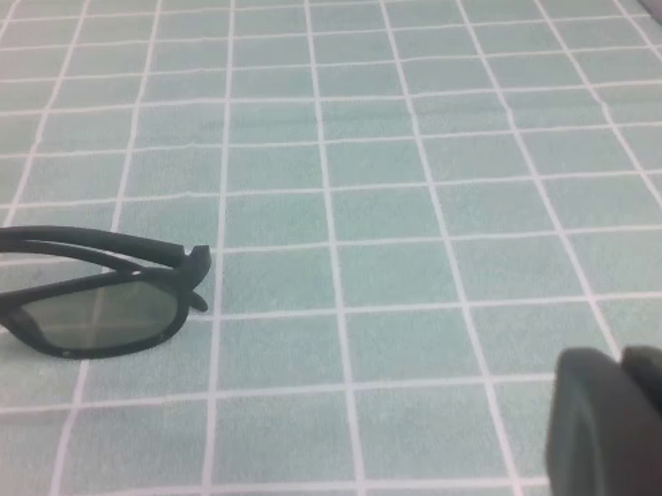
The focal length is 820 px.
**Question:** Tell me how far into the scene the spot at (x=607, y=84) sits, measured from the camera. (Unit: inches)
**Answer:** 18.6 inches

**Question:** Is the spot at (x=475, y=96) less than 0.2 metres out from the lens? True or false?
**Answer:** false

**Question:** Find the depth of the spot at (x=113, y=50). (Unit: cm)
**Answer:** 51.0 centimetres

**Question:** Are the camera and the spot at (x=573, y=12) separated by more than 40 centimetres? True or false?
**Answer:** true

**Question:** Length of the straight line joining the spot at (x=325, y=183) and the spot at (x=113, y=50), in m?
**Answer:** 0.196 metres

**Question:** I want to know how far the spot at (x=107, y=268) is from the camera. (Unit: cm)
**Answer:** 34.9 centimetres

